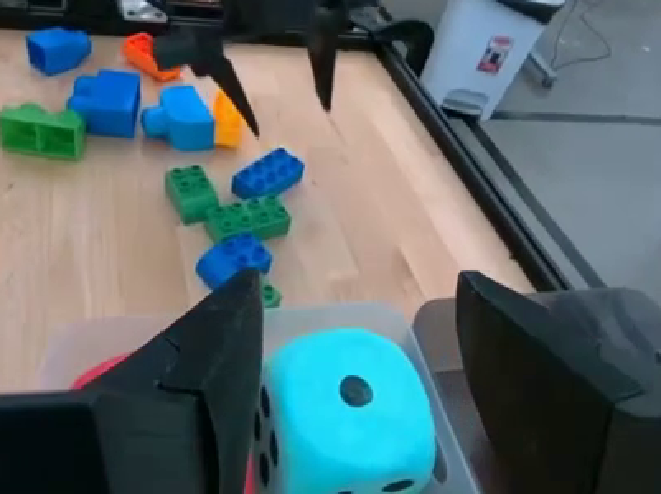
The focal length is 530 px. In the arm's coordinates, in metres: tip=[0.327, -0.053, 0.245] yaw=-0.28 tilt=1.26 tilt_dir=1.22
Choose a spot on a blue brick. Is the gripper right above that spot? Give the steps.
Blue brick: pixel (272, 173)
Spot straight below the gripper: below the image
Gap right in the image ≈ -0.007 m
Gap up in the image ≈ 0.311 m
Image right, in the arm's axes = (cos(yaw), sin(yaw)) = (cos(-0.28), sin(-0.28)) = (0.961, -0.276)
Image up, in the arm's axes = (-sin(yaw), cos(yaw)) = (0.276, 0.961)
Move = gap right * image right + gap up * image up = -0.007 * (0.961, -0.276) + 0.311 * (0.276, 0.961) = (0.079, 0.301) m
Goal = tip + move = (0.327, -0.053) + (0.079, 0.301) = (0.406, 0.248) m
Distance to move = sqrt(0.079^2 + 0.301^2) = 0.311 m
Lined up (within 0.02 m)? 0.311 >= 0.02, so no
